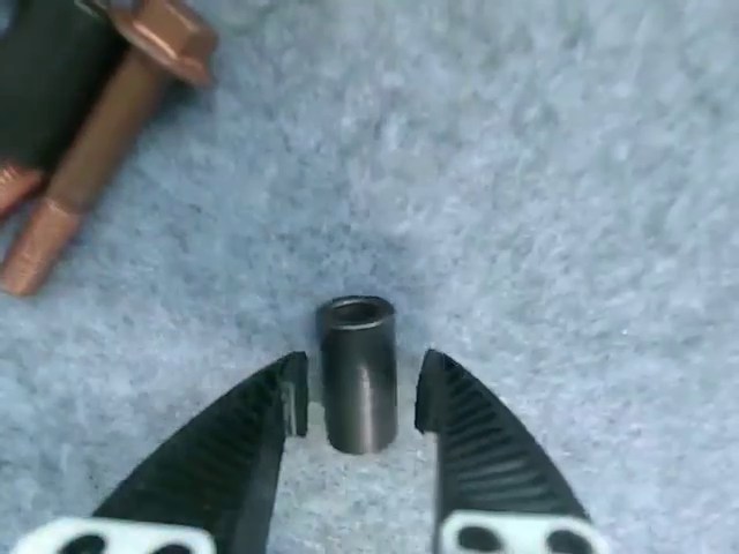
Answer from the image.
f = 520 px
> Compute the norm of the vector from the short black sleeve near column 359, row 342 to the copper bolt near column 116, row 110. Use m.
0.066 m
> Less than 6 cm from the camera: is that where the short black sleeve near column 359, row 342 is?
no
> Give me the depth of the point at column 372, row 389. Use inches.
4.5 in
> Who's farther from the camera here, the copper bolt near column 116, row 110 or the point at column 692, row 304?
the point at column 692, row 304
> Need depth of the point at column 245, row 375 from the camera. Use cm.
13.4 cm
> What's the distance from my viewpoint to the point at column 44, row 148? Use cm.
10.3 cm
